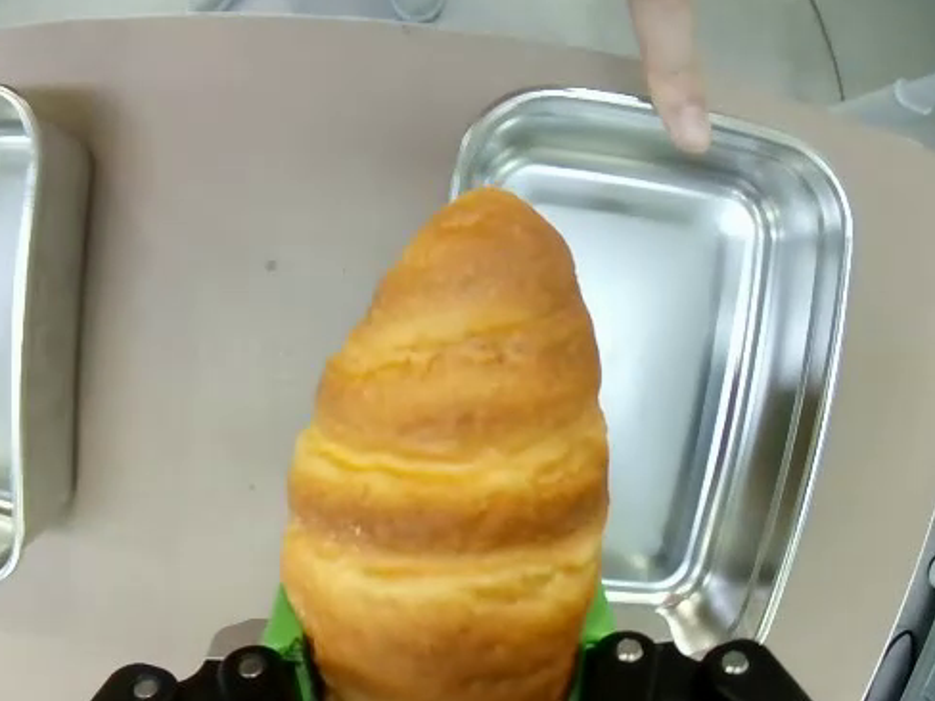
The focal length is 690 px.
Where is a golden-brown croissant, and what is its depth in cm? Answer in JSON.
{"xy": [447, 481], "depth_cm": 10.5}
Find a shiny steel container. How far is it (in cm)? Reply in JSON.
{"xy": [748, 387], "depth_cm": 23.6}
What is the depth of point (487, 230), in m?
0.111
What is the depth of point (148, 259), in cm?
25.4
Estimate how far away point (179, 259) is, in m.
0.253
